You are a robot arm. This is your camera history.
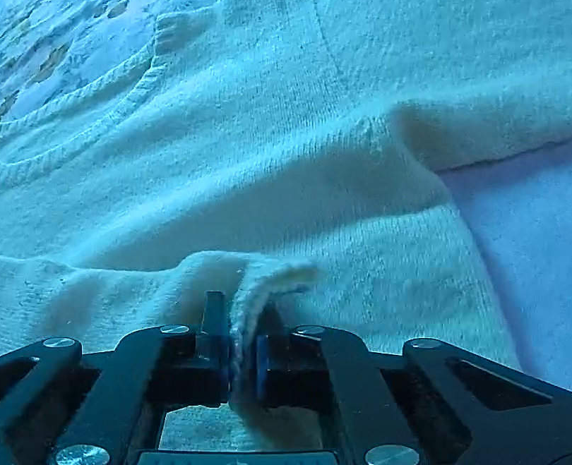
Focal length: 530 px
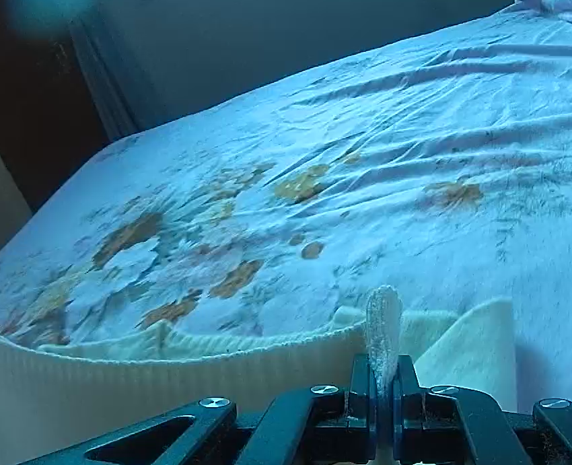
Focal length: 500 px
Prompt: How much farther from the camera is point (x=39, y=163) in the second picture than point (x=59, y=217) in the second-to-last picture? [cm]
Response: 216.8 centimeters

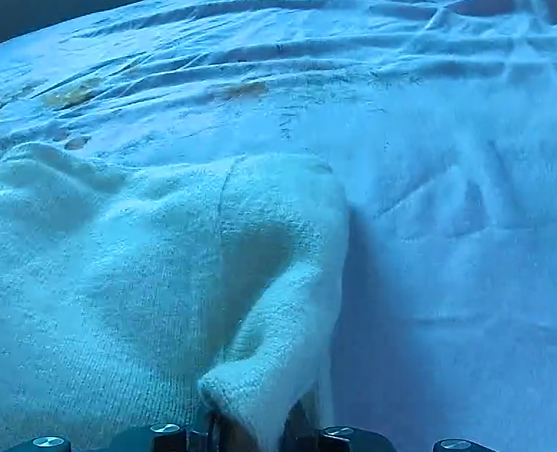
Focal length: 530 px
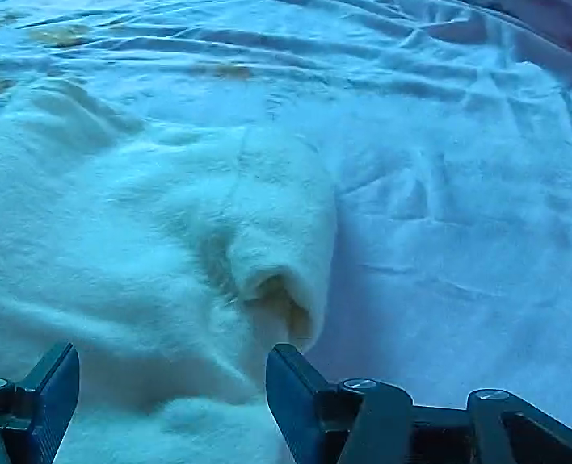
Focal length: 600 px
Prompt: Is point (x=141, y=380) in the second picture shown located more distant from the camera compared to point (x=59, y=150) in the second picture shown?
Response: No

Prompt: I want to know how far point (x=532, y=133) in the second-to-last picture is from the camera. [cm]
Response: 29.1 centimeters

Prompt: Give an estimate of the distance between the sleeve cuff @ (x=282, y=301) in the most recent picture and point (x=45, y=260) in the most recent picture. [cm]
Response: 10.1 centimeters

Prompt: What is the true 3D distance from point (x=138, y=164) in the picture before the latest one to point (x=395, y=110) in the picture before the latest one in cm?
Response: 16.6 centimeters

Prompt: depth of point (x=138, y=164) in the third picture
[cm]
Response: 32.5 centimeters

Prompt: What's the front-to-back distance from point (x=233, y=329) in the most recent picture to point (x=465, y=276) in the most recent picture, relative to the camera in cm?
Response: 7.8 centimeters

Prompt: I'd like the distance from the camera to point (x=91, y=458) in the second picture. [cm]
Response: 7.2 centimeters

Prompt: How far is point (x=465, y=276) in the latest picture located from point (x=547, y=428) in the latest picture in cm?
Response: 22.6 centimeters

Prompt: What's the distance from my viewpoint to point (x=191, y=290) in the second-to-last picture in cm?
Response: 16.5 centimeters

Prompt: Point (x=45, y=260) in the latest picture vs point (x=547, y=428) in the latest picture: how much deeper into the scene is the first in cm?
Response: 15.6 centimeters

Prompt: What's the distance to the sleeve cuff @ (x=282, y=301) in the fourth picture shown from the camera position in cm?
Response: 22.5 centimeters

